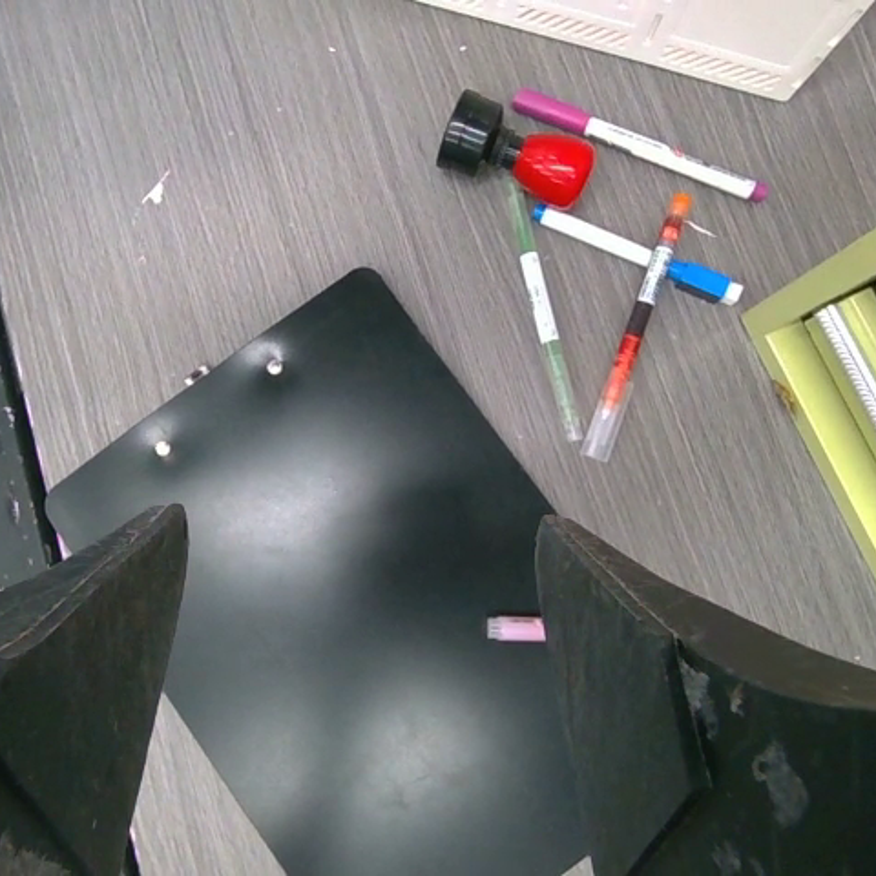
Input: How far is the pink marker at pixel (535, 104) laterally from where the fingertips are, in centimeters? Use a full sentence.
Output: The left/right gap between the gripper fingers and the pink marker at pixel (535, 104) measures 9.0 cm to the right.
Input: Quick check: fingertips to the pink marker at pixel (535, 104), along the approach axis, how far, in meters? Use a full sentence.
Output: The forward offset of the pink marker at pixel (535, 104) from the gripper's fingertips along the tool axis is 0.326 m.
